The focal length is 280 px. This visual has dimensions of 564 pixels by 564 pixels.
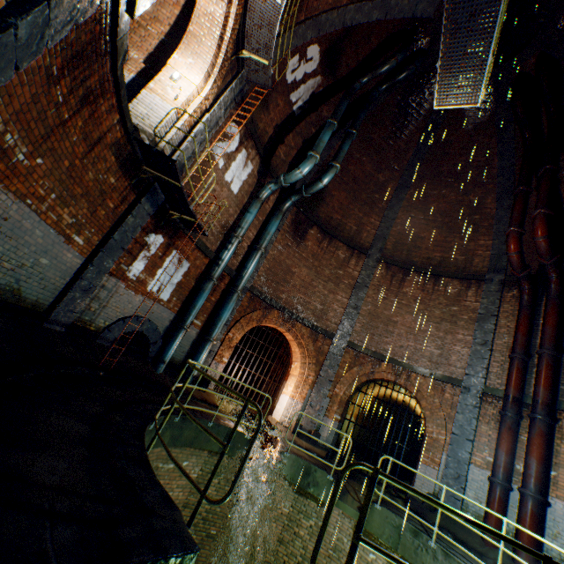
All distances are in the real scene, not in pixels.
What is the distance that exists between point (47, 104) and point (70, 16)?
156cm

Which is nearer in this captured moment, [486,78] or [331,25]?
[486,78]

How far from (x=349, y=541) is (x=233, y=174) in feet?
41.1

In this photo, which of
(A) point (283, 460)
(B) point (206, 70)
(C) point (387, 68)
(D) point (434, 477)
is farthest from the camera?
(C) point (387, 68)

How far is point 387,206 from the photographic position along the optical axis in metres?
15.6

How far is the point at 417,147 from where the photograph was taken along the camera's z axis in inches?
583

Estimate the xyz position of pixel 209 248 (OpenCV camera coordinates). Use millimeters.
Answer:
(-2769, -1259, 10742)

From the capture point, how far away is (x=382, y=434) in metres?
23.5

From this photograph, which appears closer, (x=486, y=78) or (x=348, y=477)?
(x=486, y=78)

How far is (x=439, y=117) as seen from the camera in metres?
14.0

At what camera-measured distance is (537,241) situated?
984 cm

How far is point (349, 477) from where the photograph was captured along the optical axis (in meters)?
11.1

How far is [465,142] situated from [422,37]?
5.11m

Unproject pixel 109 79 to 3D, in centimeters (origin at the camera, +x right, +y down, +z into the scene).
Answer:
(-284, -334, 465)

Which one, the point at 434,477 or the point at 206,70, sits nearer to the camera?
the point at 206,70

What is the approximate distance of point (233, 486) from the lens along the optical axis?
2738 millimetres

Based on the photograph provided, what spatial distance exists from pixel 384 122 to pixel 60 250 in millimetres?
15327

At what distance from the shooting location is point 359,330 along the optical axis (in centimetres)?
1369

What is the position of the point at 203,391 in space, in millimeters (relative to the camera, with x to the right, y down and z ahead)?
(-2950, 4103, 10547)

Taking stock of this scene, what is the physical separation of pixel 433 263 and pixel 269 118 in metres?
10.5

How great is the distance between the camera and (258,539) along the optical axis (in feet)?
26.9

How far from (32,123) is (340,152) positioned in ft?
36.0

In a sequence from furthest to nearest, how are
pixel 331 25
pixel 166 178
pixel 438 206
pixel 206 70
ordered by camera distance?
pixel 438 206 > pixel 331 25 > pixel 206 70 > pixel 166 178
